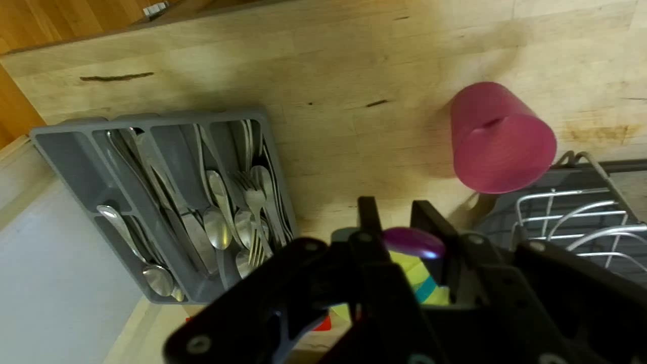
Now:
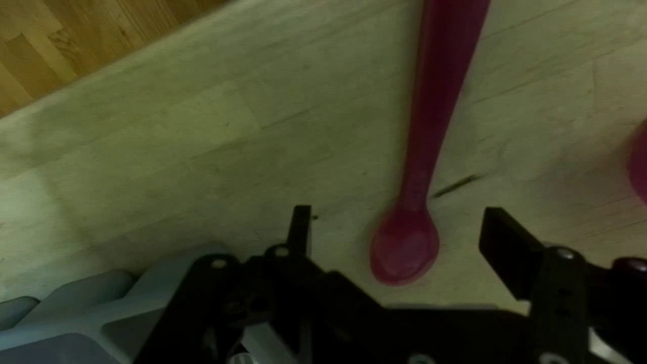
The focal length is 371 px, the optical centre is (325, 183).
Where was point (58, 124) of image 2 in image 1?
[209, 30]
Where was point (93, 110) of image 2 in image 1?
[226, 28]
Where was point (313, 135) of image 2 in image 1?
[318, 62]
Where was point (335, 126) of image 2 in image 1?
[329, 61]
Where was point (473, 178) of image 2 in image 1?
[385, 101]
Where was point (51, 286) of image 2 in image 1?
[170, 110]
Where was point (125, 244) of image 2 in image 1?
[216, 96]
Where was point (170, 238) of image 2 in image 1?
[239, 98]
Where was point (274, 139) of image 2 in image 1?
[301, 60]
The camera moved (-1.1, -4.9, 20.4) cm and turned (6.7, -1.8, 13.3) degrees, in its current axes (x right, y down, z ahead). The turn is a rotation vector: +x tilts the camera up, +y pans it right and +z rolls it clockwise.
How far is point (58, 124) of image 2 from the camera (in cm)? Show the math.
Match in image 1: (209, 30)
Lens distortion: small
Corrected for the turn = (209, 30) rotated by (-6.7, 1.8, -13.3) degrees = (200, 107)
Disparity in x = 200 - 58 = 142 px
Pixels from centre = 200 - 325 = -125 px
Depth = (focal length × move right - pixels from centre × move ahead) / disparity = (371 × (-1.1) - (-125) × 20.4) / 142 = (-408.1 - (-2550)) / 142 = 2141.9 / 142 = 15.1 cm
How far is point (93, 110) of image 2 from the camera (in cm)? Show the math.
Match in image 1: (226, 28)
Lens distortion: small
Corrected for the turn = (226, 28) rotated by (-6.7, 1.8, -13.3) degrees = (215, 101)
Disparity in x = 215 - 93 = 122 px
Pixels from centre = 215 - 325 = -110 px
Depth = (focal length × move right - pixels from centre × move ahead) / disparity = (371 × (-1.1) - (-110) × 20.4) / 122 = (-408.1 - (-2244)) / 122 = 1835.9 / 122 = 15.0 cm
